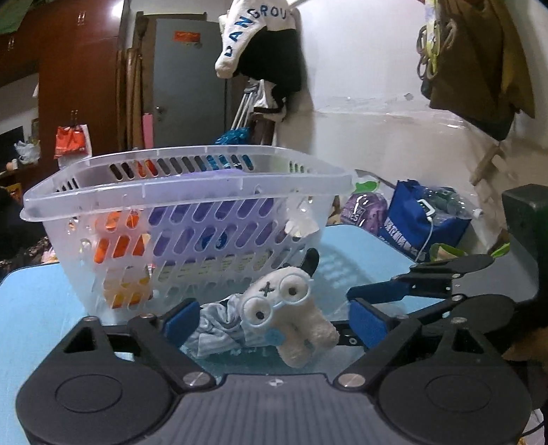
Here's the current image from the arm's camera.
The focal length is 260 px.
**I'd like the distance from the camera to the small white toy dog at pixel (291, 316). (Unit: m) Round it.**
Around 0.15 m.

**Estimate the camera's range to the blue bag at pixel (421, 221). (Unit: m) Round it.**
Around 0.62 m.

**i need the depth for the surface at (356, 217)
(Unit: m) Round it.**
Around 0.91 m.

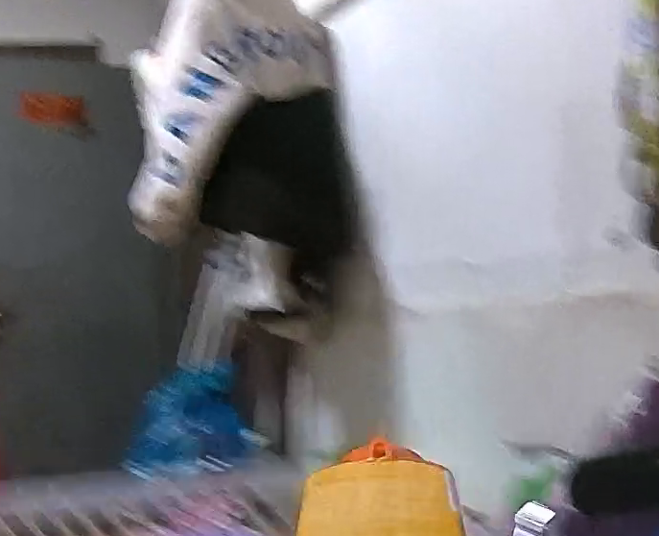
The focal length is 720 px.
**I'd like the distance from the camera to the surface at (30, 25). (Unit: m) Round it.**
Around 2.77 m.

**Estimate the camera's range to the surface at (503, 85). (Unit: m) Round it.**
Around 1.15 m.

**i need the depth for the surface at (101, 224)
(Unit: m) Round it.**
Around 2.66 m.

